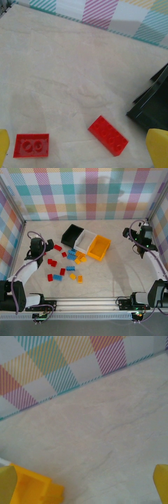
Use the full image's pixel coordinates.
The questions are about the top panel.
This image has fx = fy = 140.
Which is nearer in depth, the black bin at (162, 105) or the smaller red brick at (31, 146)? the smaller red brick
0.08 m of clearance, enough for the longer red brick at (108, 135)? yes
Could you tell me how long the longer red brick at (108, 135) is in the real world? approx. 6.4 cm
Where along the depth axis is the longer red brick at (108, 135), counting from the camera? approx. 23.0 cm
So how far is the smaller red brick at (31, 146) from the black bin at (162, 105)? approx. 28.2 cm
